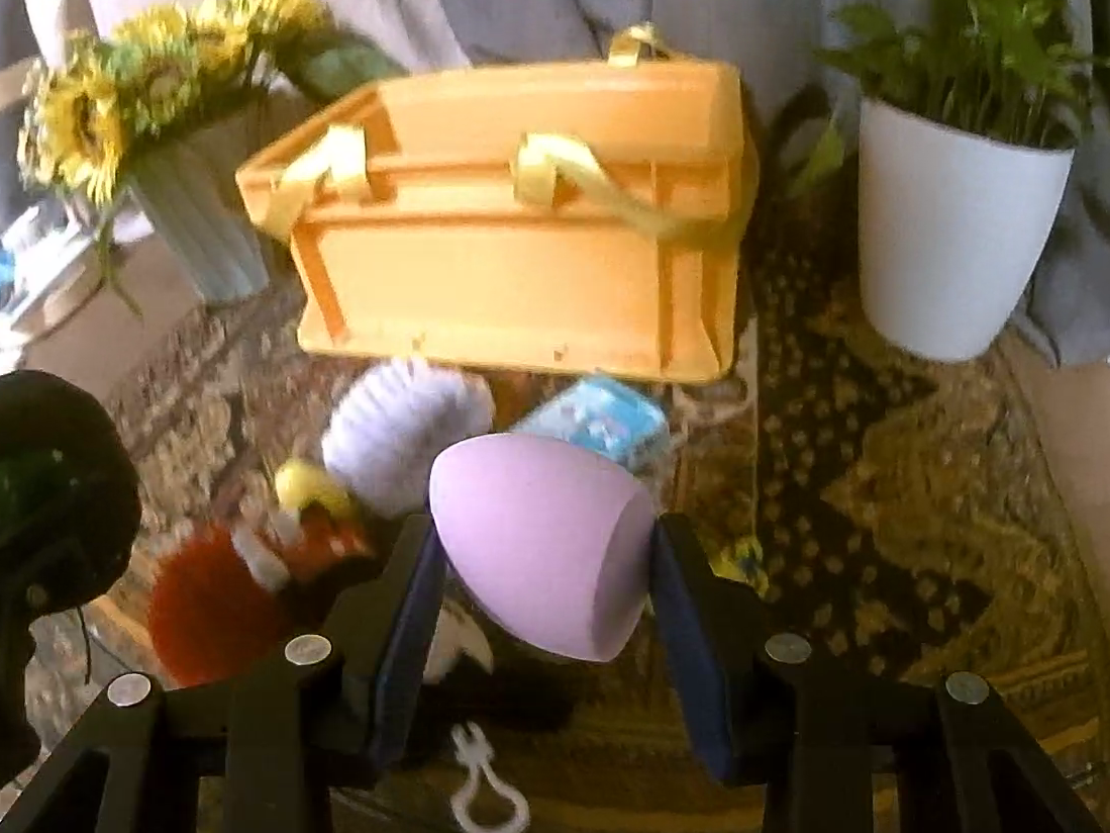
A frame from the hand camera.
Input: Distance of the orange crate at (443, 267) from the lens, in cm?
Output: 35.4 centimeters
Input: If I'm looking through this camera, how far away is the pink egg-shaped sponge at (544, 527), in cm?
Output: 10.3 centimeters
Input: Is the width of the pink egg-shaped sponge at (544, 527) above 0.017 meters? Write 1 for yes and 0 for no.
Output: 1
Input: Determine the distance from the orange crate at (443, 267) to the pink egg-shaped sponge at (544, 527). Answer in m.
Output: 0.272 meters
